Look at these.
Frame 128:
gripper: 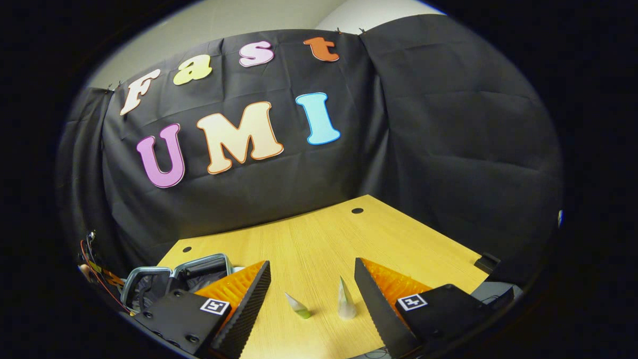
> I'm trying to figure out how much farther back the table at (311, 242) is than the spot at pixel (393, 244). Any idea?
0.112 meters
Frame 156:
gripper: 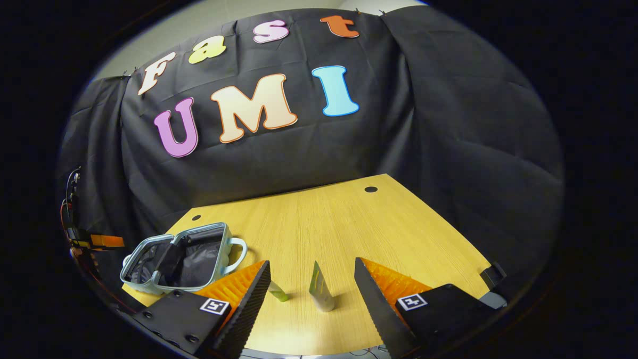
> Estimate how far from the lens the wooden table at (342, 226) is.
0.503 meters
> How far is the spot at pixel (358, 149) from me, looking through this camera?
0.808 meters
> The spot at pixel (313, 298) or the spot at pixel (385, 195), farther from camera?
the spot at pixel (385, 195)
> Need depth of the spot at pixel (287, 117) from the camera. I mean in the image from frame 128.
0.773 meters
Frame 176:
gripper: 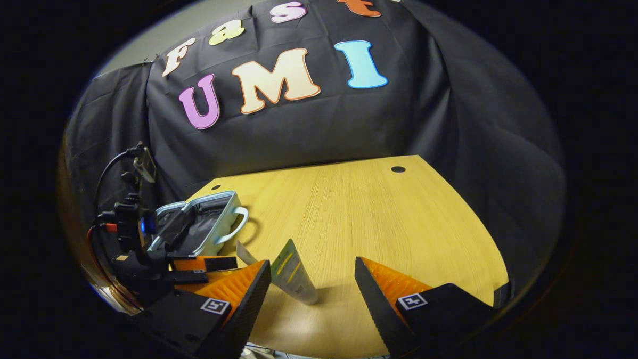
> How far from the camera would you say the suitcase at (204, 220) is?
0.480 meters
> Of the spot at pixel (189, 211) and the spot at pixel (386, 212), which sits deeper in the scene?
the spot at pixel (189, 211)
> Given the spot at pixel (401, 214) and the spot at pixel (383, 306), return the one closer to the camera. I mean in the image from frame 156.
the spot at pixel (383, 306)
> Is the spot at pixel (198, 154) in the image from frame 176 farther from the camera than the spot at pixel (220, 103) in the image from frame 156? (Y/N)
Y
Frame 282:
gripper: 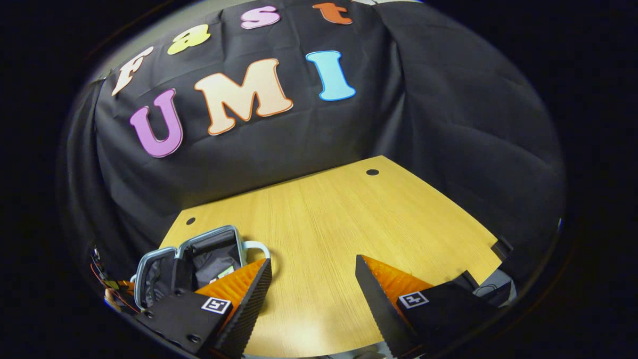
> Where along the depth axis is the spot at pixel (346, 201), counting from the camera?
0.580 meters
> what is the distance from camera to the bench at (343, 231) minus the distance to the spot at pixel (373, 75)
-0.226 meters
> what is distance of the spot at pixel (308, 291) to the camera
0.302 meters
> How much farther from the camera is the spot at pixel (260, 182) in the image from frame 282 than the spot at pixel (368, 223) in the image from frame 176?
0.384 meters
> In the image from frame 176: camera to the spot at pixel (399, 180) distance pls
0.520 meters
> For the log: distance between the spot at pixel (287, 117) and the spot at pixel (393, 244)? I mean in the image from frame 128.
0.753 meters
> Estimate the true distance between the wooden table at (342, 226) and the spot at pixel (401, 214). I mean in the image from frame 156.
0.196 meters
